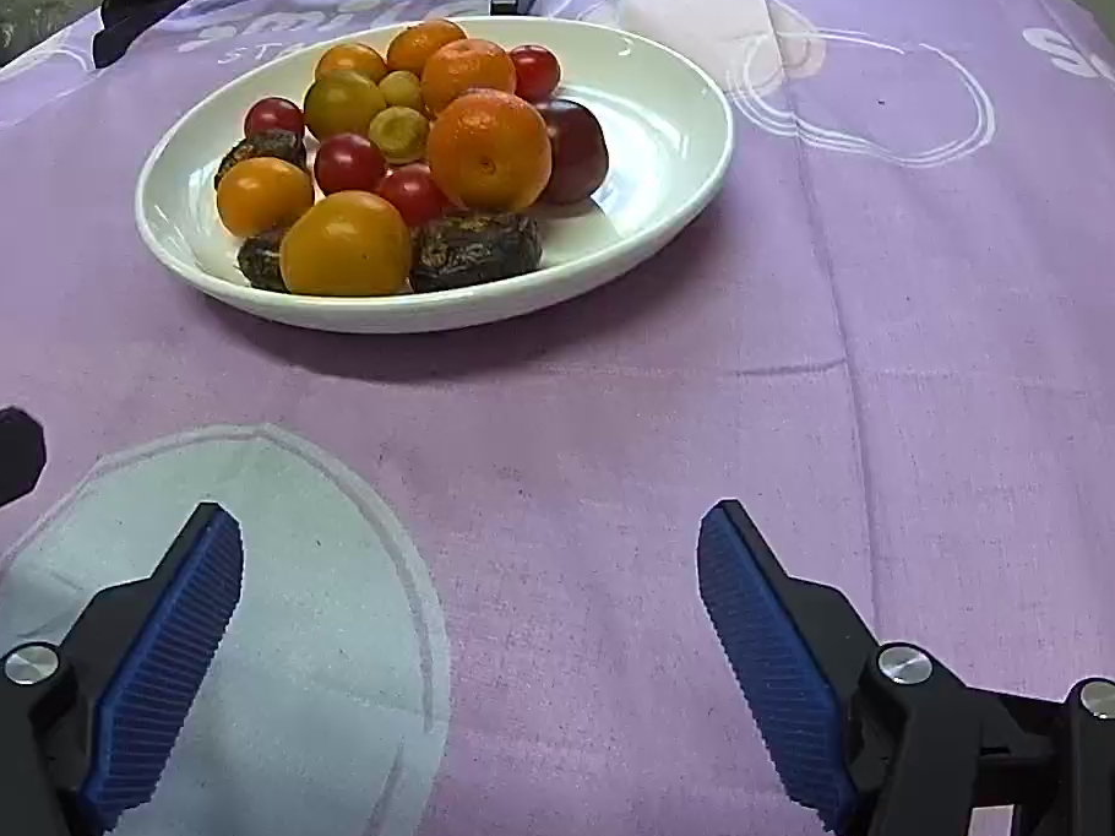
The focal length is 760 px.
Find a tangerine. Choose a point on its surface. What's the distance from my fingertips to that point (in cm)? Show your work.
Where the fingertips would meet: at (478, 524), depth ≈ 12.9 cm
Tangerine: at (348, 248), depth ≈ 22.8 cm
Forward = object depth - fingertip depth = 22.8 - 12.9 = 9.9 cm
Right of the fingertips ≈ -3.9 cm
Down from the fingertips ≈ -5.7 cm
Distance = √(forward² + right² + down²) = √(9.9² + (-3.9)² + (-5.7)²) = 12.1 cm
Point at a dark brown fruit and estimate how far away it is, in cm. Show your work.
Location: (471, 248)
Opposite edges: (413, 256), (541, 239)
Size in pixels = √((541 - 413)² + (256 - 239)²) = 129 px
Physical size ≈ 4.1 cm
Depth = focal length × physical size / size in pixels = 760 × 4.1 / 129 = 24.2 cm
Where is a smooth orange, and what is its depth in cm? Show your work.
Location: (484, 142)
Opposite edges: (428, 150), (551, 150)
Size in pixels = 551 - 428 = 123 px
Physical size ≈ 4.2 cm
Depth = focal length × physical size / size in pixels = 760 × 4.2 / 123 = 26.0 cm
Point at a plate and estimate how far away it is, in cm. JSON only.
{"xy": [668, 120], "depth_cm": 32.6}
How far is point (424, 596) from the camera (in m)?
0.189
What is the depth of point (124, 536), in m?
0.211
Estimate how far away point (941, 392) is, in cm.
20.7
